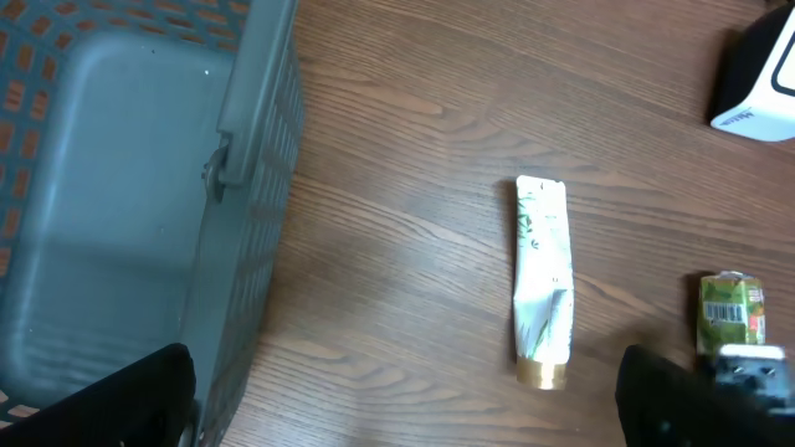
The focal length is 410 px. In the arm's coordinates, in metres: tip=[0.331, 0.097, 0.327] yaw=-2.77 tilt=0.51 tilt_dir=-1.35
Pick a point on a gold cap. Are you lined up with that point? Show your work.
Gold cap: pixel (542, 374)
Going straight down, the gripper lands at: (371, 270)
Gap right in the picture: about 0.166 m
Gap up in the picture: about -0.098 m
Picture right, in the arm's axes = (cos(yaw), sin(yaw)) = (cos(-2.77), sin(-2.77)) = (-0.932, -0.363)
Picture up, in the arm's axes = (-sin(yaw), cos(yaw)) = (0.363, -0.932)
Move = gap right * picture right + gap up * picture up = 0.166 * (-0.932, -0.363) + (-0.098) * (0.363, -0.932) = (-0.190, 0.031) m
New position = tip + move = (0.331, 0.097) + (-0.190, 0.031) = (0.141, 0.128) m
Length of the move = sqrt((-0.190)^2 + 0.031^2) = 0.193 m
Lined up (within 0.02 m)? 0.193 >= 0.02, so no
